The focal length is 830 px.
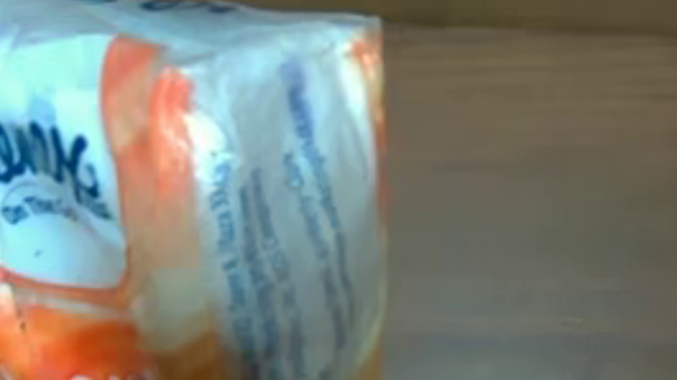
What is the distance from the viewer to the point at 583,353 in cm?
37.5

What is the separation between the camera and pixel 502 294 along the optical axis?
38.6 cm

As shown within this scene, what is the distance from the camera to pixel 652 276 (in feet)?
1.27

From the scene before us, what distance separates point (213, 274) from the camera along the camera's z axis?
0.08 metres

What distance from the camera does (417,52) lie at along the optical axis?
1.421 feet

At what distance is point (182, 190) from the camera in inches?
2.92

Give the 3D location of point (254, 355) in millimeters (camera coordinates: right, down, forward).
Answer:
(-8, 16, 80)

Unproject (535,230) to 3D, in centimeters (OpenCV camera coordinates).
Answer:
(9.1, 2.0, 39.6)

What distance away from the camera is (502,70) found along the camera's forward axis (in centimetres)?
42.8

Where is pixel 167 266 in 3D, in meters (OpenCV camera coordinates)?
(-0.016, 0.007, 0.077)

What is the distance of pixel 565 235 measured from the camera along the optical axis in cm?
39.5

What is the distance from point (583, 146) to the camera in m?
0.41
